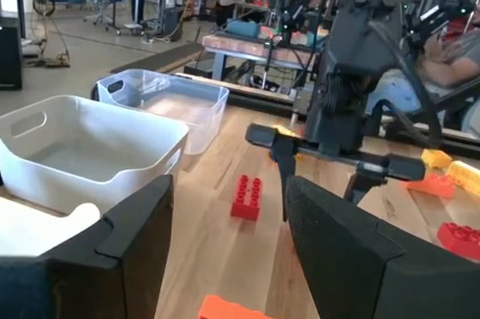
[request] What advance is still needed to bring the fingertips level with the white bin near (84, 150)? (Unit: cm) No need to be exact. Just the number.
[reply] 34
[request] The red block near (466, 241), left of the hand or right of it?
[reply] right
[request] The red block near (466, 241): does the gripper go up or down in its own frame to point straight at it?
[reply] down
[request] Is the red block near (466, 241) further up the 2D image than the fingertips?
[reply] no
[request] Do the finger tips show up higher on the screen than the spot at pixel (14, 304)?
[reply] yes
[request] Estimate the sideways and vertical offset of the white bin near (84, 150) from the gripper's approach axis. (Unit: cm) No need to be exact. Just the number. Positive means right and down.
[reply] [-18, 13]
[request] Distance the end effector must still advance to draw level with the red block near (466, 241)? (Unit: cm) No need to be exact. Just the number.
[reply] 22
